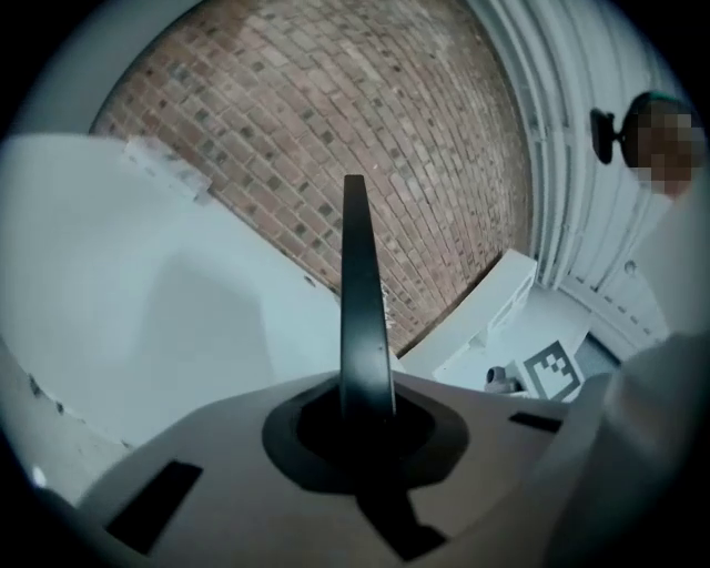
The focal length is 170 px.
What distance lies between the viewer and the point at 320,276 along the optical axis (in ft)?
2.34

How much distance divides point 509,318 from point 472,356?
530 mm

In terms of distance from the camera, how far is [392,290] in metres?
0.90

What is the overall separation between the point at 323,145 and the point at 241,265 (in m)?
0.47

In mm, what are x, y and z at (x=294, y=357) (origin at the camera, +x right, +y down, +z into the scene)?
(-103, 128, 263)

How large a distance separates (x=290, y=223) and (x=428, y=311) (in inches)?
40.90

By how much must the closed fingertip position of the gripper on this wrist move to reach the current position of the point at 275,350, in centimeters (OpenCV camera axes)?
(-13.5, 5.4, 13.4)

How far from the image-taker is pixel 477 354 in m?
1.36

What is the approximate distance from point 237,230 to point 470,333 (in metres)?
1.35

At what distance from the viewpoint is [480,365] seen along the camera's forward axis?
1.29 m

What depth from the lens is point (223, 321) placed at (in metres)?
0.20

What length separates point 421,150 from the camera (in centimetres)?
56.5

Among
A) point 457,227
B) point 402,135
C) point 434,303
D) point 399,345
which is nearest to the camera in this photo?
point 402,135

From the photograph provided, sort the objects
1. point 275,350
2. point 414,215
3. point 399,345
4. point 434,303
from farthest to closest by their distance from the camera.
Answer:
point 399,345 > point 434,303 > point 414,215 > point 275,350

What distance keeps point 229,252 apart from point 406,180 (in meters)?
0.68

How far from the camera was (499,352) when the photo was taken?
1243 mm

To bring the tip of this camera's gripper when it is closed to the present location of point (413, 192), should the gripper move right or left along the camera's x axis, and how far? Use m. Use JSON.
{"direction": "right", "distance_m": 0.246}

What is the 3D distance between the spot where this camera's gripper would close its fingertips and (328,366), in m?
0.25

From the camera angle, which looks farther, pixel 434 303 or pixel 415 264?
pixel 434 303

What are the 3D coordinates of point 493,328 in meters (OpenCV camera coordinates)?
(1.070, 0.354, 1.056)

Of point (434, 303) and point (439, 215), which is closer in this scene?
point (439, 215)

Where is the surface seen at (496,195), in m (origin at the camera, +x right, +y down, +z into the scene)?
(0.918, -0.570, 0.819)

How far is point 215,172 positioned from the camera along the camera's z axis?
15.20 inches

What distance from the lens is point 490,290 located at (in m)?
1.02

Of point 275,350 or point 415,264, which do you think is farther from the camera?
point 415,264

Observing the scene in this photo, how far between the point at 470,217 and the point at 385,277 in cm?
64.1

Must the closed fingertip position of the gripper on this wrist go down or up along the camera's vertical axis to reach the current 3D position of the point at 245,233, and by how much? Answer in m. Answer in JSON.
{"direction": "up", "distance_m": 0.209}
